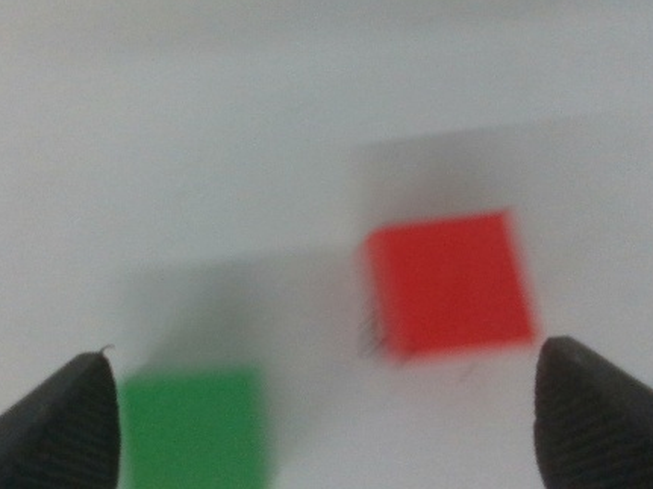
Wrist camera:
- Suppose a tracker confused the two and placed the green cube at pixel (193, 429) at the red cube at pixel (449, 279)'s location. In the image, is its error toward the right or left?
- right
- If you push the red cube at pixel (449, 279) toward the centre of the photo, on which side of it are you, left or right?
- right
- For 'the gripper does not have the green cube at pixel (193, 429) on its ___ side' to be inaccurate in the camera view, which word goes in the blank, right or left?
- left
